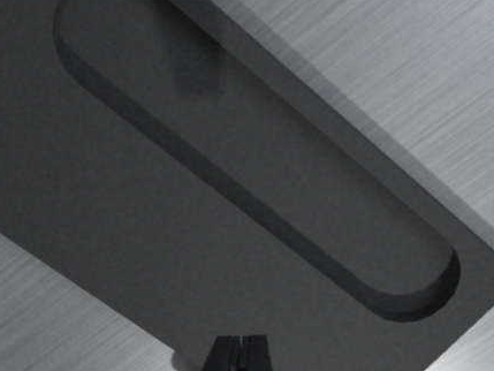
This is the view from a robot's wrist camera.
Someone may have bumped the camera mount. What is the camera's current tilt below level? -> About 73 degrees
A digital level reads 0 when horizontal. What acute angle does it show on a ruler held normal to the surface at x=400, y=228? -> About 90 degrees
